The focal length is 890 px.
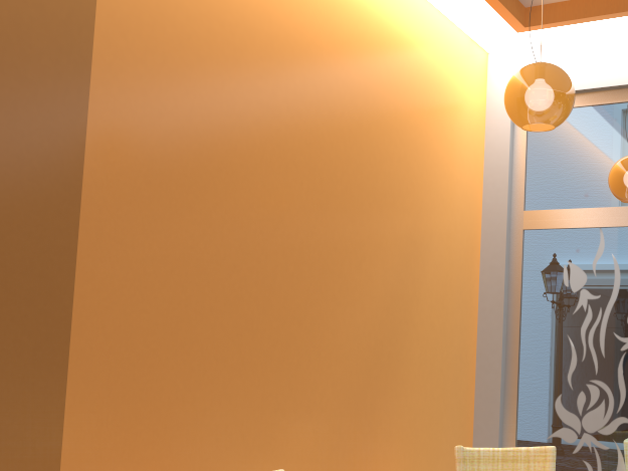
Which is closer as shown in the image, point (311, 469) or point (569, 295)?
point (311, 469)

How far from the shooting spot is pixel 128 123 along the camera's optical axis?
360cm

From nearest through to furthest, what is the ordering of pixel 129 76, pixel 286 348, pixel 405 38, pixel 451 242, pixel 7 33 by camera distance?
pixel 7 33 < pixel 129 76 < pixel 286 348 < pixel 405 38 < pixel 451 242

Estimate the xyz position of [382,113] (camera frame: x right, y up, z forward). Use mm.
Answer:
(415, 736, 5466)

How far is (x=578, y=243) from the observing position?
6.48 meters

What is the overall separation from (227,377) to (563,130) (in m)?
3.70

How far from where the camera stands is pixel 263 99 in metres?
4.41

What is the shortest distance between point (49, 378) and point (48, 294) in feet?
1.00

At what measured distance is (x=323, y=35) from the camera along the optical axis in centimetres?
490

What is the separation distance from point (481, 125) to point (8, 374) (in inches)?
183

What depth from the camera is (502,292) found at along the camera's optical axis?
21.7 feet

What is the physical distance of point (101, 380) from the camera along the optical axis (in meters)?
3.43

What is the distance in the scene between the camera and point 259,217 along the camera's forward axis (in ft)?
14.3

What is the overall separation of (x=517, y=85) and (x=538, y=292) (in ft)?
10.0

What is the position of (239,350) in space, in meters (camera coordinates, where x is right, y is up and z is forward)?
(-0.35, -0.55, 4.18)

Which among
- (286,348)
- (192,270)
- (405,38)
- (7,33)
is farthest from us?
(405,38)

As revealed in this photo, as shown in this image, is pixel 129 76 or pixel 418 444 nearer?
pixel 129 76

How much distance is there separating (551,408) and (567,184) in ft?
5.38

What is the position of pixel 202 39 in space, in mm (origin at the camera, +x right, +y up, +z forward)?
(-497, 871, 4018)

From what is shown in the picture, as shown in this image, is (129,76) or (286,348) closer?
(129,76)

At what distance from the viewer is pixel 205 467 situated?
3941 mm

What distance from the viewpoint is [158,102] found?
3758mm

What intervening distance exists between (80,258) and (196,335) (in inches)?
29.7
